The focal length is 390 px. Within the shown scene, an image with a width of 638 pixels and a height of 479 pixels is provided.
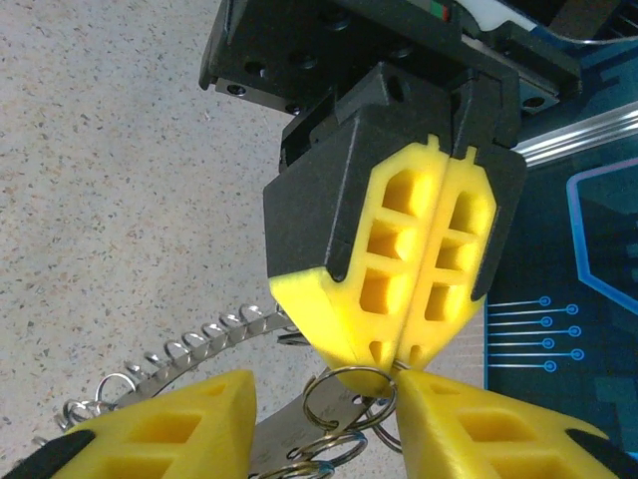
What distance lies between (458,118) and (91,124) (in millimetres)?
252

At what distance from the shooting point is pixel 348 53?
9.0cm

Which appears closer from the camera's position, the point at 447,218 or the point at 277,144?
the point at 447,218

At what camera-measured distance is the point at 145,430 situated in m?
0.069

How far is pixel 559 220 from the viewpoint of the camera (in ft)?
2.347

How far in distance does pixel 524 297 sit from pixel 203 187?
0.608m

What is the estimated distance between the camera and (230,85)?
0.107m

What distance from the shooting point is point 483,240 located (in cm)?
10.3

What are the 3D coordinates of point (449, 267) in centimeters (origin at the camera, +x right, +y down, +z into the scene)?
(3.5, 0.7, 10.5)

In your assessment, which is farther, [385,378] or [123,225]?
[123,225]

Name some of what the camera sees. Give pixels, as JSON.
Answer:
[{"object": "keyring", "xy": [324, 423]}]

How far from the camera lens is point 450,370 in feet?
1.798

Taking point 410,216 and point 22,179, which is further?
point 22,179

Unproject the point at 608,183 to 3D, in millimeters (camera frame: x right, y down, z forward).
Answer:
(513, -108, 688)

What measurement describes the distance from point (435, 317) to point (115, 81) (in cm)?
28.1

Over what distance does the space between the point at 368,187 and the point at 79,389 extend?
8.89 inches

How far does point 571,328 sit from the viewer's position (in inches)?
24.26

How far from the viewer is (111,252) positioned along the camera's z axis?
9.88 inches
